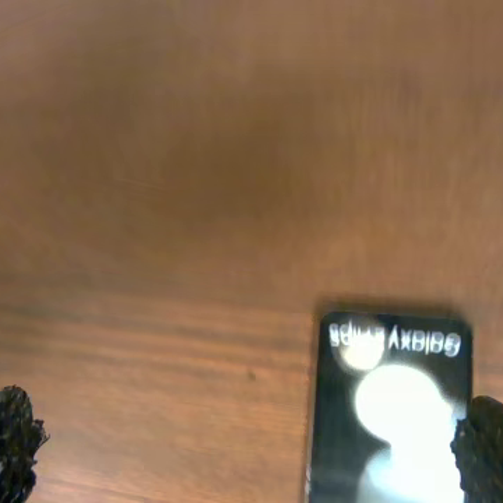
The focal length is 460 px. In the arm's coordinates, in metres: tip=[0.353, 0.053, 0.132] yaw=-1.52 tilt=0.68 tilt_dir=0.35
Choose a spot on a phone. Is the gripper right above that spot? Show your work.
Phone: at (393, 368)
Where the gripper would land: (316, 380)
Offset right in the image ~ 0.036 m
Offset up in the image ~ 0.006 m
Image right, in the arm's axes = (cos(yaw), sin(yaw)) = (cos(-1.52), sin(-1.52)) = (0.051, -0.999)
Image up, in the arm's axes = (-sin(yaw), cos(yaw)) = (0.999, 0.051)
Move = offset right * image right + offset up * image up = 0.036 * (0.051, -0.999) + 0.006 * (0.999, 0.051) = (0.008, -0.036) m
Target = tip + move = (0.353, 0.053) + (0.008, -0.036) = (0.361, 0.017) m
Distance to move = sqrt(0.008**2 + (-0.036)**2) = 0.037 m
Lined up (within 0.02 m)? 0.037 >= 0.02, so no
